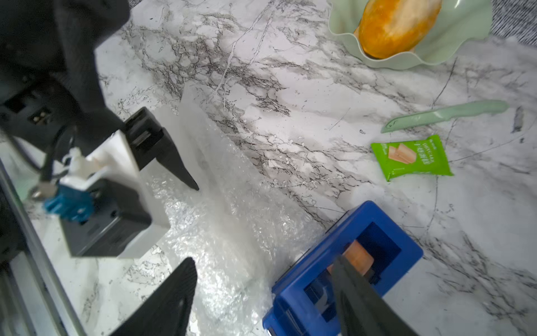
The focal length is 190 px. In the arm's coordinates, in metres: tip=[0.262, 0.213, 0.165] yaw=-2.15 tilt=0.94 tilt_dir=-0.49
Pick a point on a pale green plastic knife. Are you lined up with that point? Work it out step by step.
Pale green plastic knife: pixel (445, 115)
Where the gripper would land if lowered vertically: (278, 266)
Error right in the picture ≈ 0.252 m
Error up in the picture ≈ 0.186 m
Picture right, in the arm's axes = (cos(yaw), sin(yaw)) = (cos(-2.15), sin(-2.15)) = (-0.547, -0.837)
Picture up, in the arm's axes = (-sin(yaw), cos(yaw)) = (0.837, -0.547)
Move = error right × picture right + error up × picture up = 0.252 × (-0.547, -0.837) + 0.186 × (0.837, -0.547) = (0.018, -0.313) m
New position = tip + move = (0.262, 0.213) + (0.018, -0.313) = (0.280, -0.100) m
Length of the move = √(0.018² + (-0.313)²) = 0.314 m
Lined up (within 0.02 m)? 0.314 ≥ 0.02, so no
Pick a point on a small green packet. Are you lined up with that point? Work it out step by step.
Small green packet: pixel (413, 157)
Where the gripper would land if lowered vertically: (278, 266)
Error right in the picture ≈ 0.181 m
Error up in the picture ≈ 0.120 m
Picture right, in the arm's axes = (cos(yaw), sin(yaw)) = (cos(-2.15), sin(-2.15)) = (-0.547, -0.837)
Picture up, in the arm's axes = (-sin(yaw), cos(yaw)) = (0.837, -0.547)
Move = error right × picture right + error up × picture up = 0.181 × (-0.547, -0.837) + 0.120 × (0.837, -0.547) = (0.001, -0.217) m
New position = tip + move = (0.262, 0.213) + (0.001, -0.217) = (0.263, -0.004) m
Length of the move = √(0.001² + (-0.217)²) = 0.217 m
Lined up (within 0.02 m)? 0.217 ≥ 0.02, so no
